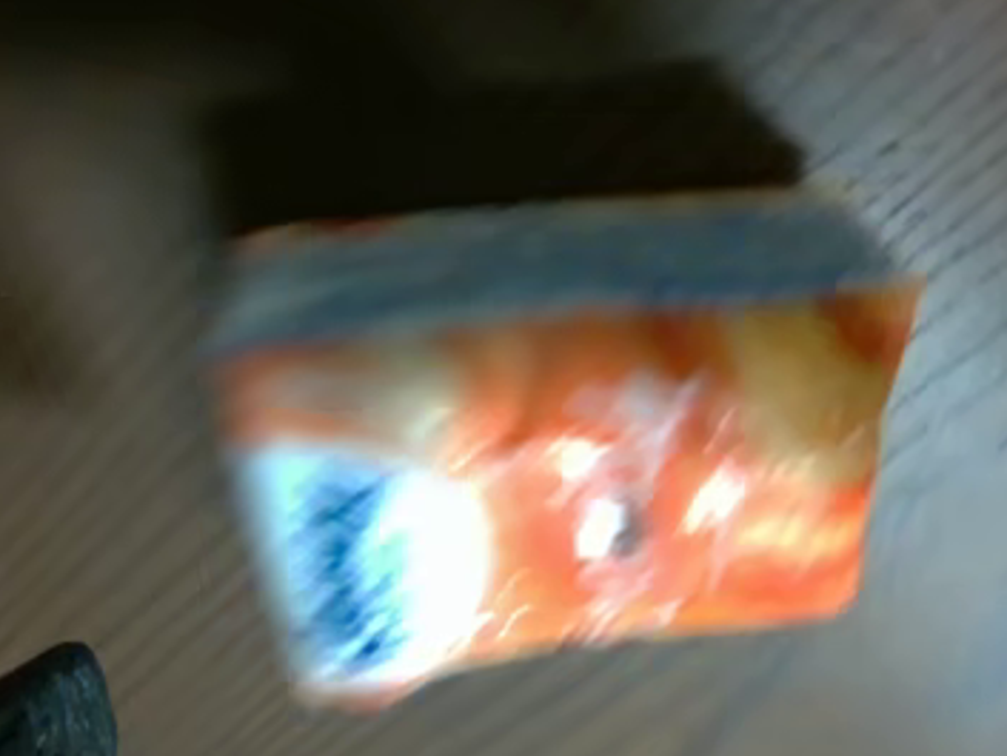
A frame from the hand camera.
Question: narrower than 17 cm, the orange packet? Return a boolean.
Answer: true

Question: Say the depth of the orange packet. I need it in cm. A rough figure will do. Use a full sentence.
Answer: Seen from the camera, the orange packet lies at a depth of 9 cm.

